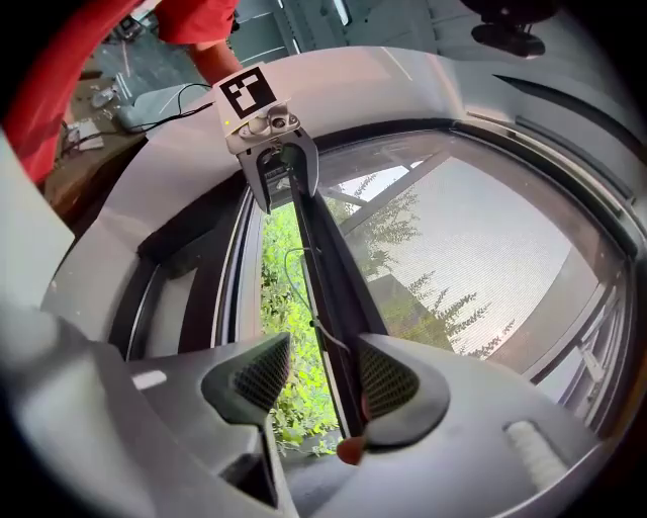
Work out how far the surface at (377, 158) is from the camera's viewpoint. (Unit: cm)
Depth: 43 cm.
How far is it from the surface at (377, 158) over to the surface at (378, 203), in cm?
16 cm
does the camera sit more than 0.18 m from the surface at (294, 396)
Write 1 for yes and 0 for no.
1
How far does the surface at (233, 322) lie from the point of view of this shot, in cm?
Looks like 15 cm.
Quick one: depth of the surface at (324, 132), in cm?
The depth is 36 cm.
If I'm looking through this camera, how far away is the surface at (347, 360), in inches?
That's 4 in.
